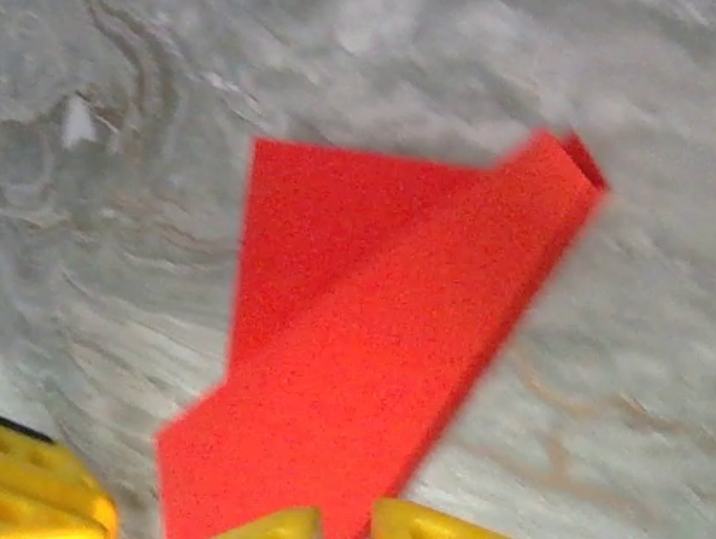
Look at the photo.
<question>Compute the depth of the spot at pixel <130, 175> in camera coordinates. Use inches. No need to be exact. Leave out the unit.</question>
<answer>8</answer>
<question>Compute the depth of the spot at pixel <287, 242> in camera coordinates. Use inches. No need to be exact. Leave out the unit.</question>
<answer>6</answer>
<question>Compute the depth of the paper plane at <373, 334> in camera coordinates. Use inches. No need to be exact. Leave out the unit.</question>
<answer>6</answer>
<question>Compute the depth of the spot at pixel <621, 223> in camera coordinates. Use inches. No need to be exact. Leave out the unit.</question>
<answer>4</answer>
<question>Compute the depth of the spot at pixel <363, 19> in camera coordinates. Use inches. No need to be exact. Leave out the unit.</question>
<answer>6</answer>
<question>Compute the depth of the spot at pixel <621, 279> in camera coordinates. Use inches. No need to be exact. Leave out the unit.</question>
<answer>4</answer>
